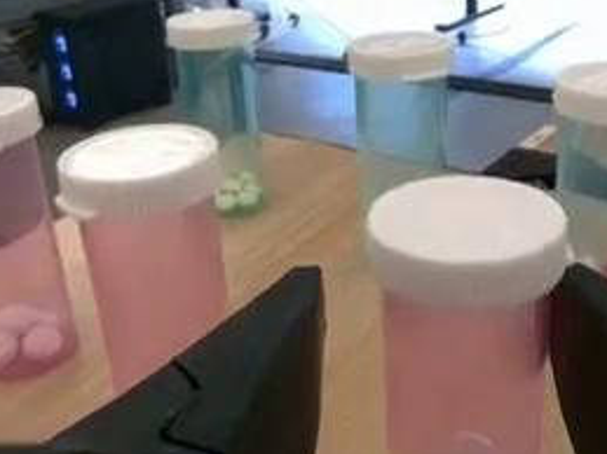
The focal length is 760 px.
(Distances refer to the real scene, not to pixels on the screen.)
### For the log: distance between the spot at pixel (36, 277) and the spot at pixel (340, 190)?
10.8 centimeters

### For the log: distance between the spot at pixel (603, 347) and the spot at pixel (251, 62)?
16.2 centimeters

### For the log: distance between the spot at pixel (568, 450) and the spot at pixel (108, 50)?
308.5 centimeters

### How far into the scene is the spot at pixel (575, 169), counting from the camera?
15.7 centimeters

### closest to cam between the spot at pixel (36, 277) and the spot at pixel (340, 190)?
The spot at pixel (36, 277)

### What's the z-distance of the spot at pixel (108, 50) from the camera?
302.2 centimeters

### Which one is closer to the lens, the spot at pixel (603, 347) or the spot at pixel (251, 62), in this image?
The spot at pixel (603, 347)

